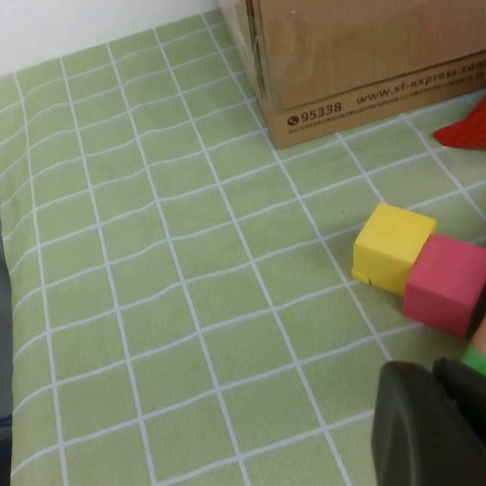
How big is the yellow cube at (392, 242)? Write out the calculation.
Actual size ≈ 4.9 cm
Edge pixels: (371, 284), (408, 211)
Size in the image = √((408 − 371)² + (284 − 211)²) = 82 px
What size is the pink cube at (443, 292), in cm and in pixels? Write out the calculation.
Actual size ≈ 5.0 cm
Edge pixels: (432, 325), (461, 241)
Size in the image = √((461 − 432)² + (325 − 241)²) = 89 px
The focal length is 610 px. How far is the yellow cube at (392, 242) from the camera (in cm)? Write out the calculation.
Distance from the camera = focal length × actual size / size in the image = 610 × 4.9 / 82 = 36.5 cm
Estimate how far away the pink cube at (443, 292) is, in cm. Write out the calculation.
Distance from the camera = focal length × actual size / size in the image = 610 × 5.0 / 89 = 34.3 cm
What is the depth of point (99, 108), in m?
0.539
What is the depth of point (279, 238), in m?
0.413
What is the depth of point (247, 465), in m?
0.326
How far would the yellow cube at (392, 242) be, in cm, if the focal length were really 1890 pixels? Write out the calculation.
Distance from the camera = focal length × actual size / size in the image = 1890 × 4.9 / 82 = 112.9 cm
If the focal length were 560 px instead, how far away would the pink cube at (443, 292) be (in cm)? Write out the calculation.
Distance from the camera = focal length × actual size / size in the image = 560 × 5.0 / 89 = 31.5 cm
